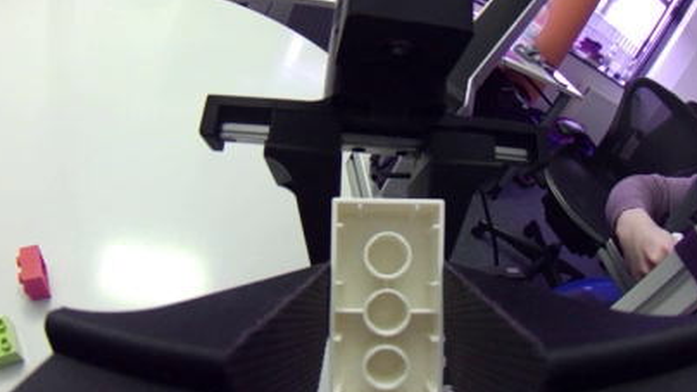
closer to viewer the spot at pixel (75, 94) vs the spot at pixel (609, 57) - The spot at pixel (75, 94)
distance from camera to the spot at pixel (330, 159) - 149 mm
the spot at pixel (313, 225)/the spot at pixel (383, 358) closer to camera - The spot at pixel (383, 358)
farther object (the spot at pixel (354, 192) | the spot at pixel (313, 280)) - The spot at pixel (354, 192)
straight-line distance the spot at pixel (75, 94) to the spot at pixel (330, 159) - 455 mm
